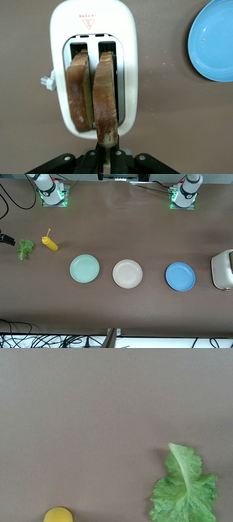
Say how far the spot at x=101, y=376 is from the green lettuce leaf at x=184, y=500. Use m. about 0.236 metres
What distance is the spot at x=197, y=516 from the camera at, in m? about 0.511 metres
From this vantage point, how far off is the spot at x=212, y=369, in m? about 0.486 metres
